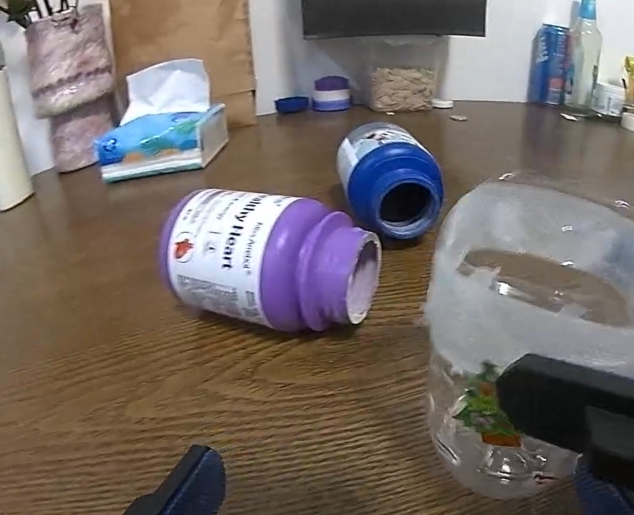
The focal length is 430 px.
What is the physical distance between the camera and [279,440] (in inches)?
6.35

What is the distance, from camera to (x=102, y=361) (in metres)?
0.21

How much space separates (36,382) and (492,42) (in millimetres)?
801

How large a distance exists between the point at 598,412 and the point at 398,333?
5.77 inches

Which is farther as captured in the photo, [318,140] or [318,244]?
[318,140]

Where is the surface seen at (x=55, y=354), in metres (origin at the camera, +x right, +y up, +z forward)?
(-0.159, -0.049, 0.222)

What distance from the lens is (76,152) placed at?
0.56m

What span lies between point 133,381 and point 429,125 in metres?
0.49

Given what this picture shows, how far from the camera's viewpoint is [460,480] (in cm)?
13.0

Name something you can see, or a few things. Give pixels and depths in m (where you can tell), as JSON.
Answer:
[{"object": "purple bottle", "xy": [268, 258], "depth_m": 0.181}, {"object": "tissue box", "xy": [162, 139], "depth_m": 0.439}, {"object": "blue bottle", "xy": [391, 181], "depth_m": 0.245}, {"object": "clear plastic cup", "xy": [542, 329]}]

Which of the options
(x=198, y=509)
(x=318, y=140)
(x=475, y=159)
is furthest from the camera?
(x=318, y=140)

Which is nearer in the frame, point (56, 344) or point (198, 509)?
point (198, 509)

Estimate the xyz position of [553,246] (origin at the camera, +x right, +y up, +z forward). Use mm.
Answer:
(62, 5, 103)

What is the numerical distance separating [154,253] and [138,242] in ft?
0.10

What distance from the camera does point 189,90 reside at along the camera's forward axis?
0.47m

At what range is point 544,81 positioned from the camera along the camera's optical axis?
2.225 feet

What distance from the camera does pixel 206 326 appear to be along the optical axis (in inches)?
9.03

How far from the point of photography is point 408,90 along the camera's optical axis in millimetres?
609
